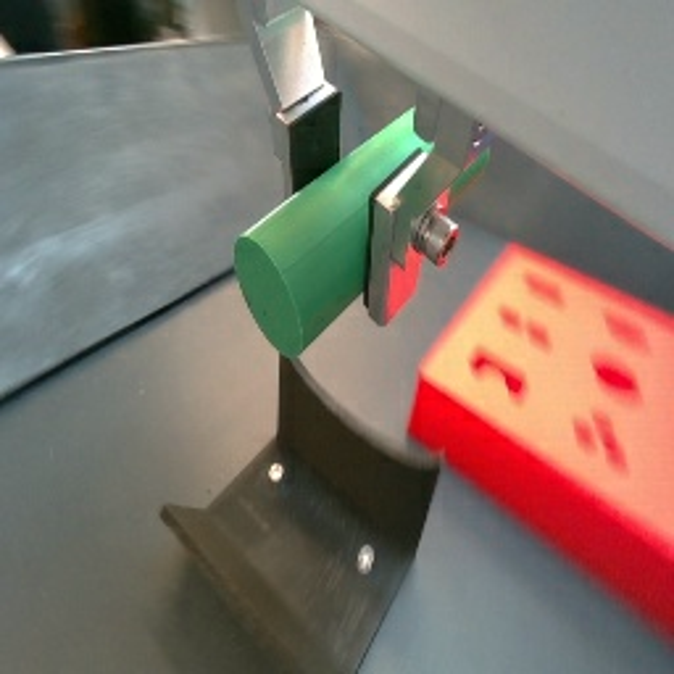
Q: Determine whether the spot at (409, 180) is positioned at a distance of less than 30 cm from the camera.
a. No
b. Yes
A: b.
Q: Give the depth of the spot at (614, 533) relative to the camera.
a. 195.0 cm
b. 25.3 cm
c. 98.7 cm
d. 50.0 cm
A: b.
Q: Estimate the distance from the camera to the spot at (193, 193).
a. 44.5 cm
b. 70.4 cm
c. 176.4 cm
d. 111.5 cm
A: a.
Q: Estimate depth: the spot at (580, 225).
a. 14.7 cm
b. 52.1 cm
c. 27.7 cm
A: b.
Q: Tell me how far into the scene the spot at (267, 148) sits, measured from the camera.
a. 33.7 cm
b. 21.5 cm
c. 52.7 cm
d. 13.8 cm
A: c.
